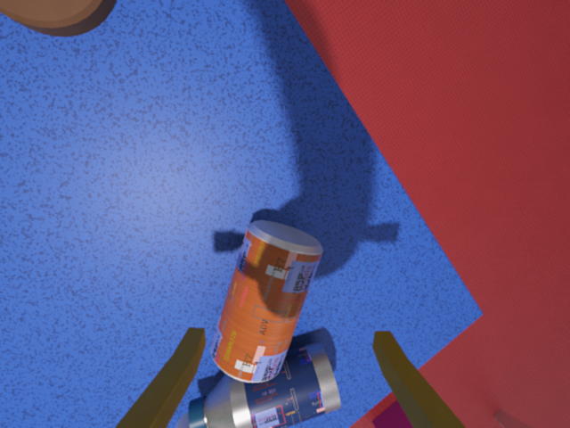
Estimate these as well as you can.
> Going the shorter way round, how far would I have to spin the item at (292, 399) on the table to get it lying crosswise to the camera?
About 11°
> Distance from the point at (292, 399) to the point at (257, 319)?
About 92 mm
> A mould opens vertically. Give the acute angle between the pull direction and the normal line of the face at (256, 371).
About 3°
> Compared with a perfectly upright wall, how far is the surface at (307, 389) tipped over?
About 57°
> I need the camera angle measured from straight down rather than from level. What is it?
About 18°
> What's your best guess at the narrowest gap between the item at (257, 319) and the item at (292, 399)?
About 4 mm
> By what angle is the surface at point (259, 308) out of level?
About 20°
